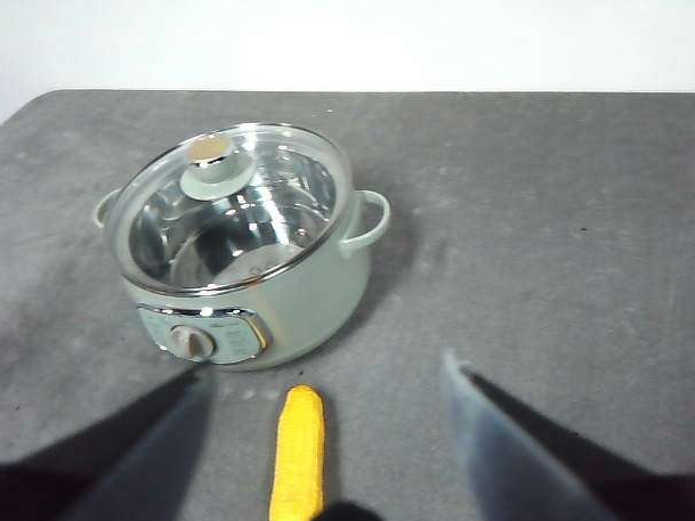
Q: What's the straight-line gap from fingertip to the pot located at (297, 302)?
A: around 32.0 cm
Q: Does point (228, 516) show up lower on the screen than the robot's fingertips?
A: yes
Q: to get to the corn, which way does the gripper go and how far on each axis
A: 3.3 cm left, 21.7 cm down and 22.2 cm forward
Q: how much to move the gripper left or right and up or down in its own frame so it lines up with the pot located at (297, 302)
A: 3.6 cm left and 11.2 cm down
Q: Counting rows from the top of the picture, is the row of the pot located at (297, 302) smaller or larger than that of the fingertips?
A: smaller
